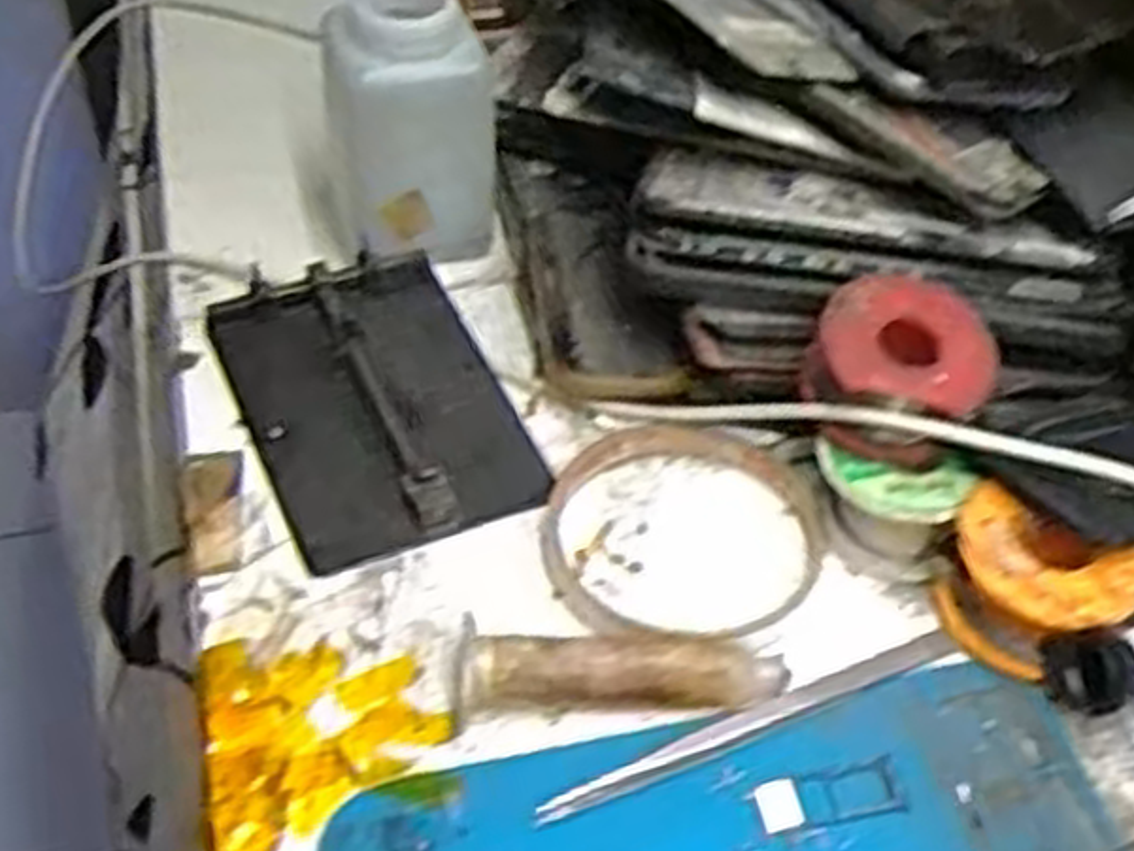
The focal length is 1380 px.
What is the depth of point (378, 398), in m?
0.434
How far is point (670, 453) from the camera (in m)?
0.407
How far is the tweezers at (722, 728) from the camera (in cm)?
36.8
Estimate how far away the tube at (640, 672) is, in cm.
36.8
